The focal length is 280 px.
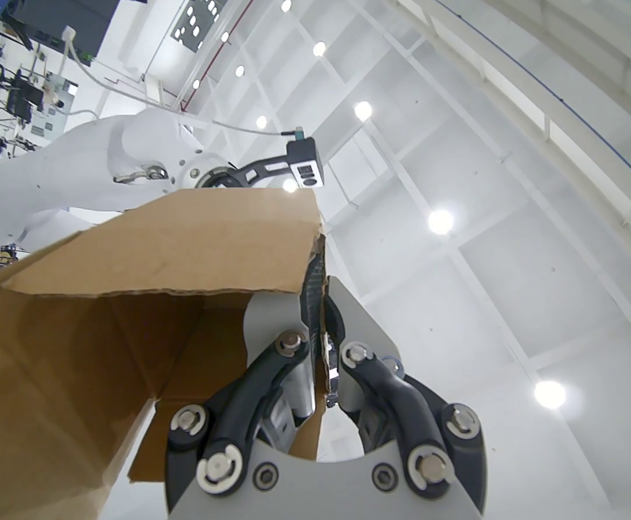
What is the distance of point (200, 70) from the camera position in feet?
27.587

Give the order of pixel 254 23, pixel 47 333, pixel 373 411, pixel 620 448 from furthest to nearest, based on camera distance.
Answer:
pixel 254 23, pixel 620 448, pixel 47 333, pixel 373 411

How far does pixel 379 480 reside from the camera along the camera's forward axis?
2.25 inches

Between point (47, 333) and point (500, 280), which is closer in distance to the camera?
point (47, 333)

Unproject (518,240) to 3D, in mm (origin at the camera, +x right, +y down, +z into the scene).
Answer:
(3131, -312, 4156)

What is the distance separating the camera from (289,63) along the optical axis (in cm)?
712.7

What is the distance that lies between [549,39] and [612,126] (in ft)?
4.850

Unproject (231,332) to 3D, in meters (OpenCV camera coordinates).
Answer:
(-0.059, 0.051, 0.193)

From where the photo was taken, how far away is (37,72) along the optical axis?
16.651 feet

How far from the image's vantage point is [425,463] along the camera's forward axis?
56 mm

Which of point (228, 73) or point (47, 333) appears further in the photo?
point (228, 73)

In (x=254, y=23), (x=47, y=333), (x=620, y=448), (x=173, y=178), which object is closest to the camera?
(x=47, y=333)

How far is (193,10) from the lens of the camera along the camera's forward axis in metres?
7.000

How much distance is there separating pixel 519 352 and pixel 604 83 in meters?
3.831

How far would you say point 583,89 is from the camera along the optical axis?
3458 millimetres

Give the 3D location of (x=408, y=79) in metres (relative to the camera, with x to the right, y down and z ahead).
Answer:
(1.820, -3.550, 5.582)

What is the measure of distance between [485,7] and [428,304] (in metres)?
4.732

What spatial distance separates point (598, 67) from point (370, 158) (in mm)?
3727

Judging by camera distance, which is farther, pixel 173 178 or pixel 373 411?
pixel 173 178

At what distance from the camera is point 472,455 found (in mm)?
61

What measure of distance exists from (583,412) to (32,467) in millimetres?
5880

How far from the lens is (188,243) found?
0.354 feet

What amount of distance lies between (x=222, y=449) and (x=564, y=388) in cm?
566.2
